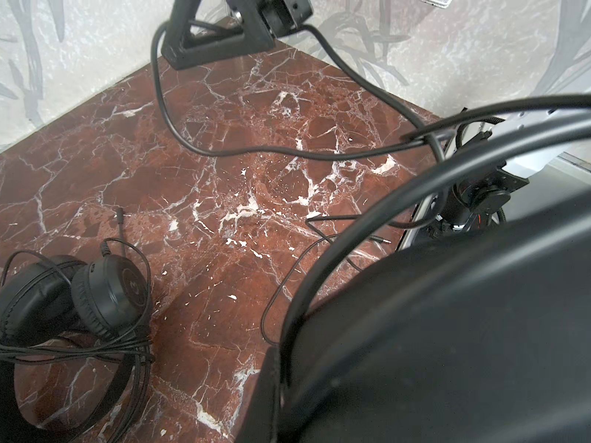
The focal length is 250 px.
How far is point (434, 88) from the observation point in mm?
636

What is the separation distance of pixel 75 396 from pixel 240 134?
18.51 inches

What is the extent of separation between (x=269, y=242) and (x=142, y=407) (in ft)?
0.866

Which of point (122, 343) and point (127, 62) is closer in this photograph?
point (122, 343)

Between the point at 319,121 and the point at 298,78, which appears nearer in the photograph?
the point at 319,121

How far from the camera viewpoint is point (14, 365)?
1.038 ft

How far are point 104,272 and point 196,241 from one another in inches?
5.61

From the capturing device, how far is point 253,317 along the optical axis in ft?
1.207

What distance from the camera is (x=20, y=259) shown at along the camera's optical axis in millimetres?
378

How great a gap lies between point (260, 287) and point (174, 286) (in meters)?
0.132

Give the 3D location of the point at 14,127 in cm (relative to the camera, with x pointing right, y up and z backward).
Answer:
(-57.1, 17.8, -49.1)

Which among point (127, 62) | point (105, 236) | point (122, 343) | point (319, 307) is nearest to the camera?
point (319, 307)

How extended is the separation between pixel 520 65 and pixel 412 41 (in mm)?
223

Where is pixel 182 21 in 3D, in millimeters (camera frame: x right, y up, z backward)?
(-76, 126, -165)

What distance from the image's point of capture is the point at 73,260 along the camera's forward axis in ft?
1.032

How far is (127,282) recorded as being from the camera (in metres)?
0.309

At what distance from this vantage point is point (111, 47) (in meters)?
0.566

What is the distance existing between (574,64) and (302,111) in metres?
0.524

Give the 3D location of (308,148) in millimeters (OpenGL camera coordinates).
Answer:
(28, 145, -528)

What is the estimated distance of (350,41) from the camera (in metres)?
0.671

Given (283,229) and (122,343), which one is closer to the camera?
(122,343)

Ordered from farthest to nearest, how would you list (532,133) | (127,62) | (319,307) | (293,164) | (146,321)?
(127,62) → (293,164) → (146,321) → (319,307) → (532,133)

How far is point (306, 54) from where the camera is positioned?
2.256ft
